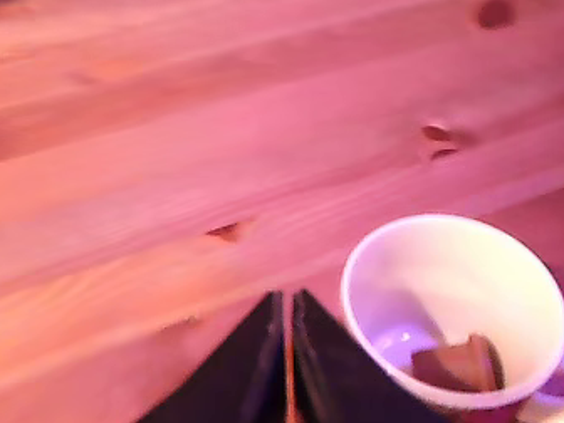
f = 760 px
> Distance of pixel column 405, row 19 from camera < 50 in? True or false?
True.
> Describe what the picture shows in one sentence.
A dark gripper points over a wooden surface in pinkish light, next to a white cup with a small brown object inside.
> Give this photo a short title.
White cup on a wooden table
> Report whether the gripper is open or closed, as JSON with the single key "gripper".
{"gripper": "closed"}
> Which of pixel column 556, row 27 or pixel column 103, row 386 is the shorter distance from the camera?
Pixel column 103, row 386.
